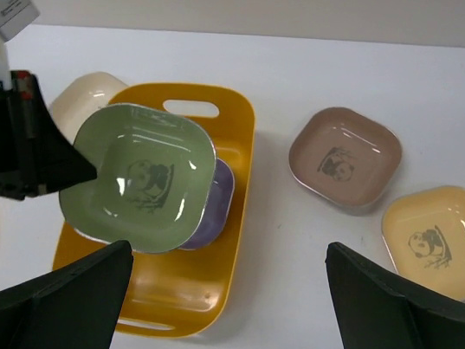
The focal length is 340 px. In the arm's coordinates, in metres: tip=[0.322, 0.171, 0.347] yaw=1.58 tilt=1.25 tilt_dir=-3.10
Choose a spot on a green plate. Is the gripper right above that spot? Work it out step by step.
Green plate: at (152, 156)
Spot straight below the gripper: (267, 310)
Error right in the image ≈ -0.112 m
Error up in the image ≈ 0.149 m
Image right, in the arm's axes = (cos(yaw), sin(yaw)) = (cos(1.58), sin(1.58)) = (-0.009, 1.000)
Image up, in the arm's axes = (-sin(yaw), cos(yaw)) = (-1.000, -0.009)
Move = error right × image right + error up × image up = -0.112 × (-0.009, 1.000) + 0.149 × (-1.000, -0.009) = (-0.148, -0.113) m
Target = tip + move = (0.322, 0.171) + (-0.148, -0.113) = (0.174, 0.058) m
Distance to move = √((-0.148)² + (-0.113)²) = 0.186 m
Lined up (within 0.02 m)? 0.186 ≥ 0.02, so no
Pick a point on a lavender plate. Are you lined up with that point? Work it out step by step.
Lavender plate: at (212, 224)
Spot straight below the gripper: (267, 310)
Error right in the image ≈ -0.064 m
Error up in the image ≈ 0.101 m
Image right, in the arm's axes = (cos(yaw), sin(yaw)) = (cos(1.58), sin(1.58)) = (-0.009, 1.000)
Image up, in the arm's axes = (-sin(yaw), cos(yaw)) = (-1.000, -0.009)
Move = error right × image right + error up × image up = -0.064 × (-0.009, 1.000) + 0.101 × (-1.000, -0.009) = (-0.100, -0.065) m
Target = tip + move = (0.322, 0.171) + (-0.100, -0.065) = (0.222, 0.106) m
Distance to move = √((-0.100)² + (-0.065)²) = 0.119 m
Lined up (within 0.02 m)? 0.119 ≥ 0.02, so no
